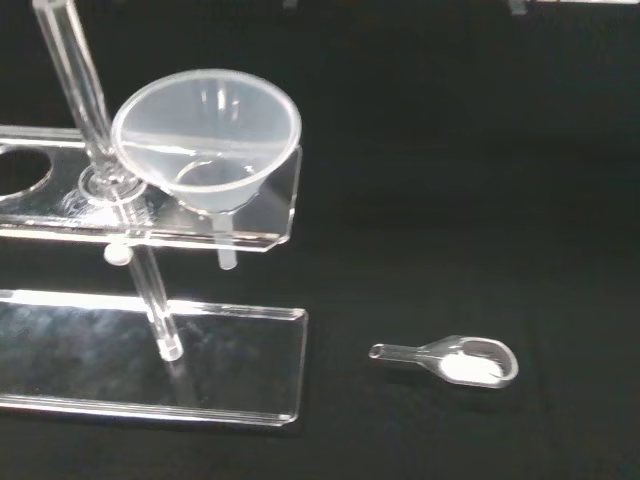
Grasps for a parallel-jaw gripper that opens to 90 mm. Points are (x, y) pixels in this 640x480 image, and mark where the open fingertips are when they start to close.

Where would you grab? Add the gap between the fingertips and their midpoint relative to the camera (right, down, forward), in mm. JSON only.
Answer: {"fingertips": [[471, 331], [478, 390]], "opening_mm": 51, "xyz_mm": [114, 90, 462]}

